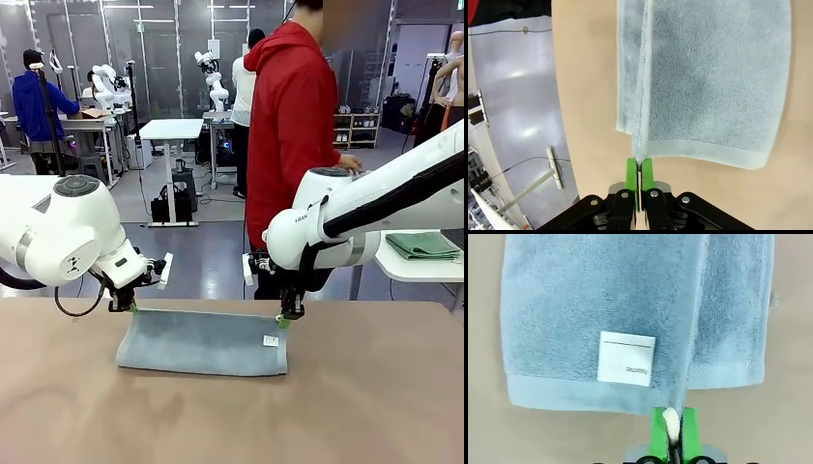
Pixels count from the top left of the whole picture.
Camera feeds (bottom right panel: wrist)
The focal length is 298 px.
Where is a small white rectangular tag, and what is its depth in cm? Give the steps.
Pixel: (627, 359)
Opposite edges: (598, 356), (652, 362)
Span in pixels = √((652 − 598)² + (362 − 356)²) = 54 px
True span ≈ 3.5 cm
Depth = focal length × true span / span in pixels = 298 × 3.5 / 54 = 19.3 cm
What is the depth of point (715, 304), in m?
0.194
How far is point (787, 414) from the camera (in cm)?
23.2
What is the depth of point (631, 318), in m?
0.187
